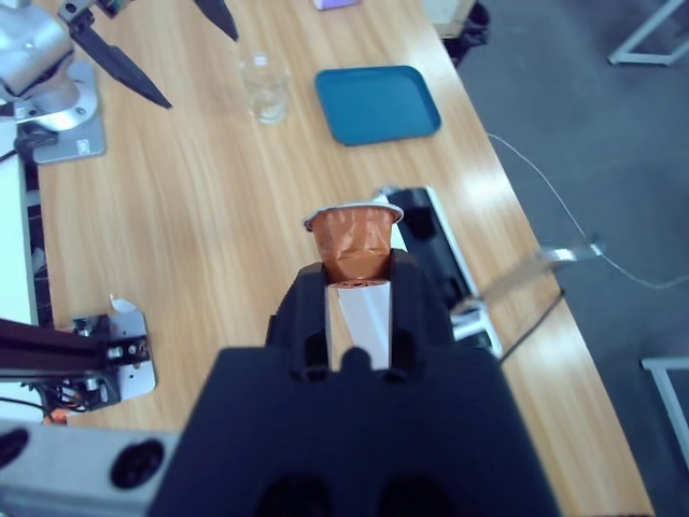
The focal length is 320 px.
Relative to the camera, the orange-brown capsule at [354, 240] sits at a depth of 0.11m.
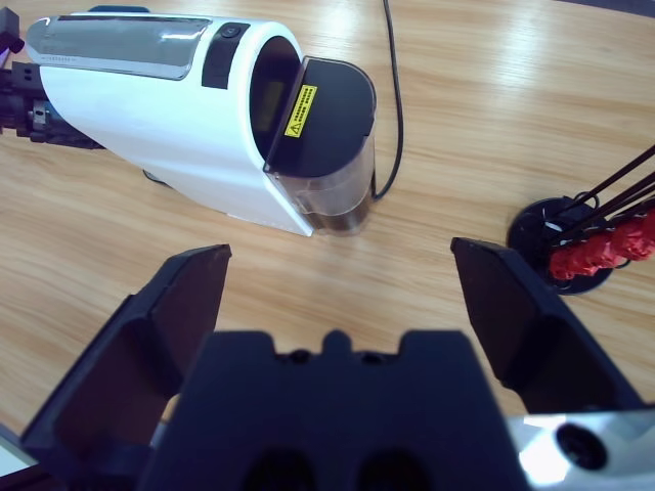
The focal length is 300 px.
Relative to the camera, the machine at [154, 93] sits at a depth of 0.21m.
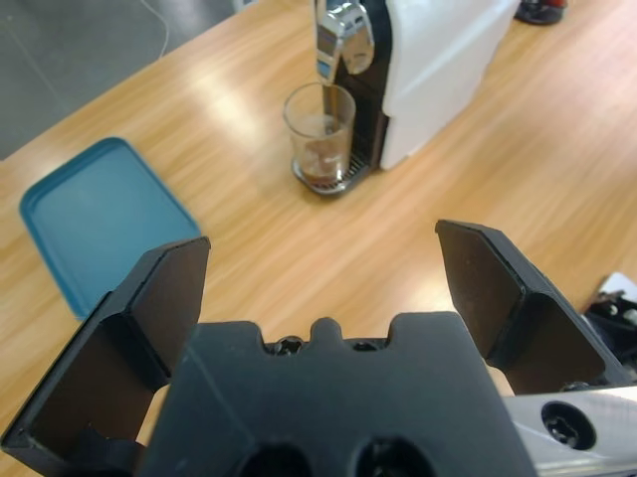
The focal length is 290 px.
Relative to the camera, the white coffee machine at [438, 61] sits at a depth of 0.28m.
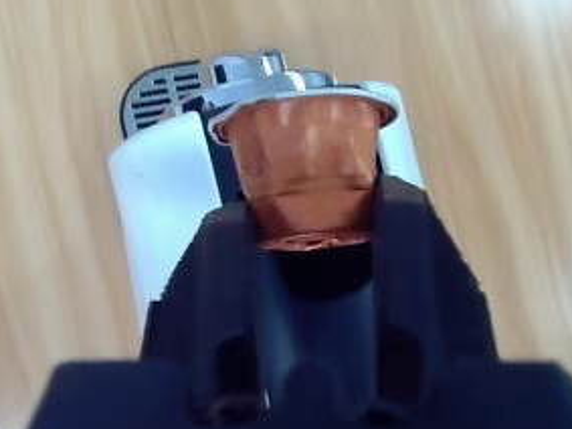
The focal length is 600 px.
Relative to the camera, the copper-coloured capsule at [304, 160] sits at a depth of 0.11m.
